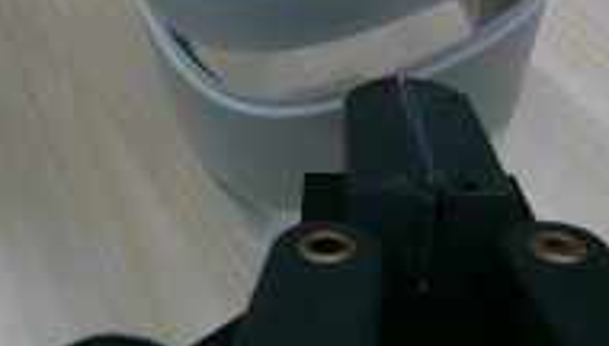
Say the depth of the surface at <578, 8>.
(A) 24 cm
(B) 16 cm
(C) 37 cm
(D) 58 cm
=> (A) 24 cm
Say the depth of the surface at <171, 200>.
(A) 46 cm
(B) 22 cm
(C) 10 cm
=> (B) 22 cm
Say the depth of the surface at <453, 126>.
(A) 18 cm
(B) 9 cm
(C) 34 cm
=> (B) 9 cm
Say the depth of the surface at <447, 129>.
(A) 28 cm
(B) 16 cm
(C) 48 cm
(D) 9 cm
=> (D) 9 cm
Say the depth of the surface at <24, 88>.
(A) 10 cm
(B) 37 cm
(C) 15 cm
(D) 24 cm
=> (D) 24 cm
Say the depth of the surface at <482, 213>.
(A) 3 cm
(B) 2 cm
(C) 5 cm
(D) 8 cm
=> (D) 8 cm
